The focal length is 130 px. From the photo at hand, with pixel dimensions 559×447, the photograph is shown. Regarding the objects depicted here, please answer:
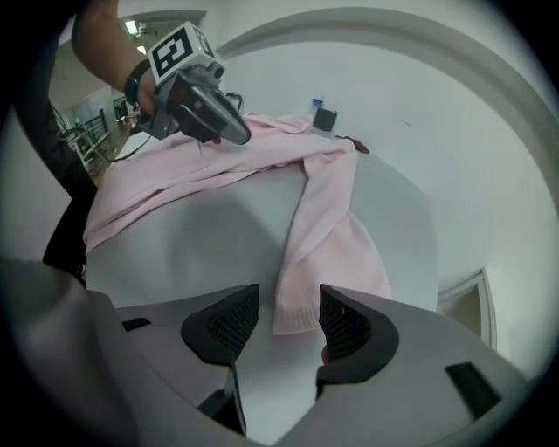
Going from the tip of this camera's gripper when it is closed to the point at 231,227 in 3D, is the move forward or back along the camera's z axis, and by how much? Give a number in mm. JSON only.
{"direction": "forward", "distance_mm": 42}

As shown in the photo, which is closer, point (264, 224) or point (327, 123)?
point (264, 224)

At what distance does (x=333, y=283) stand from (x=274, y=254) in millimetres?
65

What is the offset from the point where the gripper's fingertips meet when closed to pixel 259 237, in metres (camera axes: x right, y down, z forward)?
(-0.022, -0.037, 0.042)

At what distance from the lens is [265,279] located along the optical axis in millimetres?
119

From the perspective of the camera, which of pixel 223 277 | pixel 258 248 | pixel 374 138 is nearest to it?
pixel 223 277

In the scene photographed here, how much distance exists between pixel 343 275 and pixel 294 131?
0.521 metres

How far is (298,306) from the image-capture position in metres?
0.101

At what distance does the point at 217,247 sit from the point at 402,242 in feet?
0.943

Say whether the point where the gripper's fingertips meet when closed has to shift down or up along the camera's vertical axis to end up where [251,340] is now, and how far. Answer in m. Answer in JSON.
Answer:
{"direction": "down", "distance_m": 0.043}

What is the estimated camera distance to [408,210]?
27.5cm

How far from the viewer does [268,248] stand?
141mm

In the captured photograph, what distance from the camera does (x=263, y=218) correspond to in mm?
165

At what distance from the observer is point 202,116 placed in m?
0.126

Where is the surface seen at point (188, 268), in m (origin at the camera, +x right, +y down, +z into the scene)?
(-0.096, 0.045, 0.109)

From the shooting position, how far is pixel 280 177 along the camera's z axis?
0.746 feet

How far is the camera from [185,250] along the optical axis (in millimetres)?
119

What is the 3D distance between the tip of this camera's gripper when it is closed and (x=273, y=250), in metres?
0.042

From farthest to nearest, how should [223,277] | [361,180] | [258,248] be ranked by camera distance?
[361,180]
[258,248]
[223,277]

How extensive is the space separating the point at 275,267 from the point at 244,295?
2.13 inches

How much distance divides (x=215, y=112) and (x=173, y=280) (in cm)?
19.9

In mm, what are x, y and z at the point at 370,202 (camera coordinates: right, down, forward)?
(176, -41, 244)

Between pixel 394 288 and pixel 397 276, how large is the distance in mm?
23

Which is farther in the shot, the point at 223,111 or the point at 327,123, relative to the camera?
the point at 327,123

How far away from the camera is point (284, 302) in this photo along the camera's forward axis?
10.5 centimetres

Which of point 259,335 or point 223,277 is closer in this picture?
point 259,335

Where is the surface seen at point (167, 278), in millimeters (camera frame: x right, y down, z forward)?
(-115, 54, 97)
